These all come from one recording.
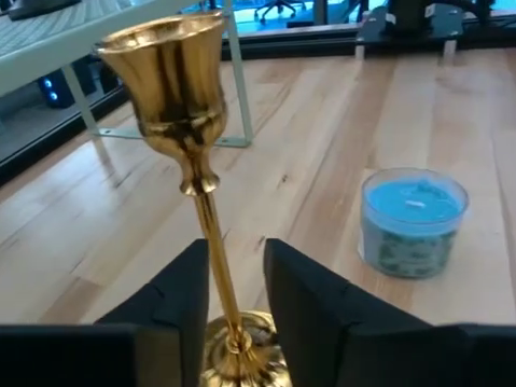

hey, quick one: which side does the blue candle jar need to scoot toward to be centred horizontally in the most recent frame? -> left
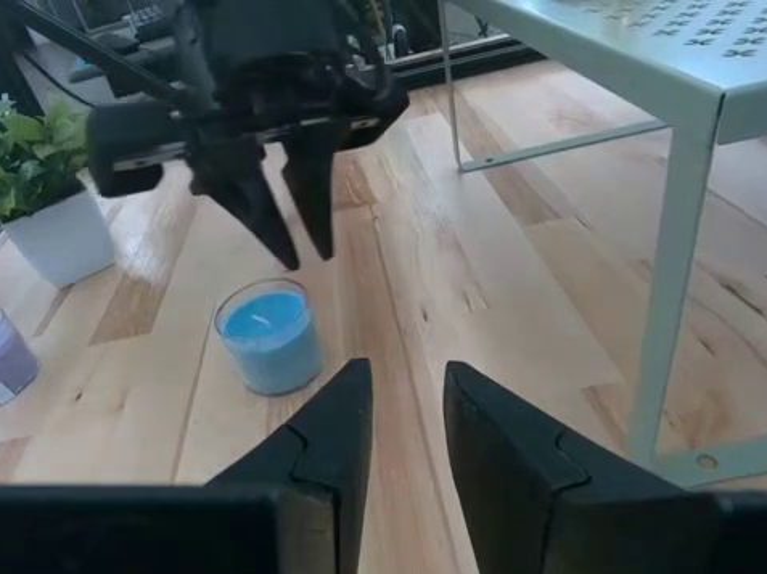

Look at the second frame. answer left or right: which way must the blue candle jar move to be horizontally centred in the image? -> right
